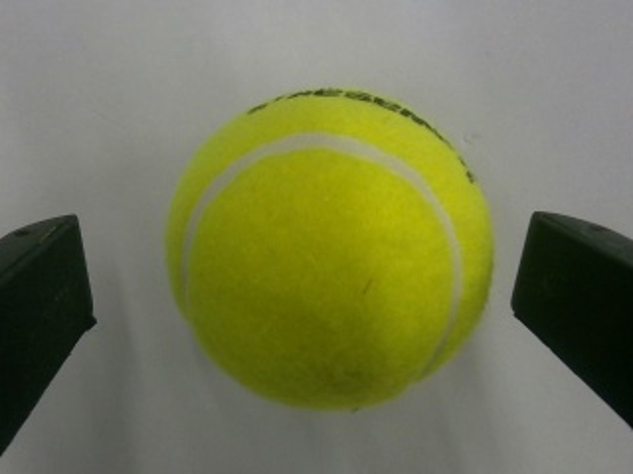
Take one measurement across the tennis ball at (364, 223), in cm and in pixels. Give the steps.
Actual span: about 5.6 cm
Opposite edges: (197, 335), (460, 160)
Apparent span = sqrt((460 - 197)^2 + (335 - 160)^2) = 316 px
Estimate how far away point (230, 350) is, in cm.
7.4
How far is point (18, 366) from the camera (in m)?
0.067
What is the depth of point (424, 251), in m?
0.065
